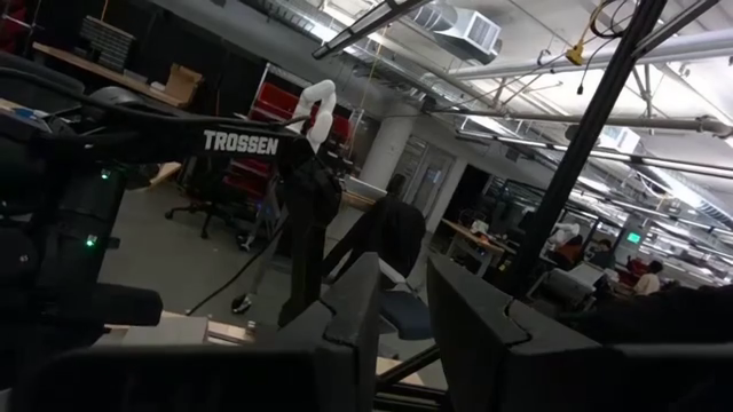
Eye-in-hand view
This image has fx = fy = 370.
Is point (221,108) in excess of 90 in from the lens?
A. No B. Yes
B. Yes
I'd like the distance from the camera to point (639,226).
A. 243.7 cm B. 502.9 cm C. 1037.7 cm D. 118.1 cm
B. 502.9 cm
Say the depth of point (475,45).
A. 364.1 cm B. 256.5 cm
A. 364.1 cm
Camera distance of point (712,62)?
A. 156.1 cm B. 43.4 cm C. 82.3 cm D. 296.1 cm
D. 296.1 cm
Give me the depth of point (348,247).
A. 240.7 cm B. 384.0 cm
A. 240.7 cm
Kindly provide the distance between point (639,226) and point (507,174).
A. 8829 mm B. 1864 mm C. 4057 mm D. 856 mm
B. 1864 mm
